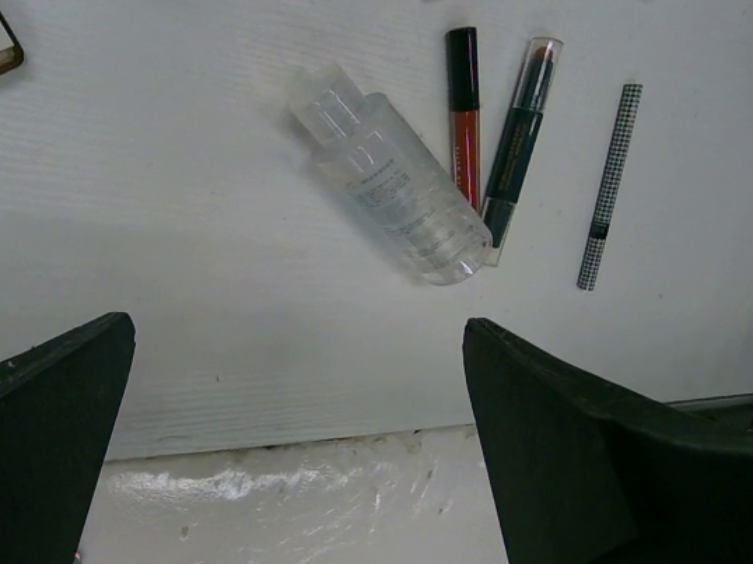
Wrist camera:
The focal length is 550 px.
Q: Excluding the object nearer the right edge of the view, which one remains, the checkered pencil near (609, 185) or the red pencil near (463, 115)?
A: the red pencil
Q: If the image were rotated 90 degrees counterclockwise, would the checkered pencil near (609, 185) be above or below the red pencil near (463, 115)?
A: above
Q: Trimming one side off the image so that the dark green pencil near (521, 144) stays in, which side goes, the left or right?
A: left
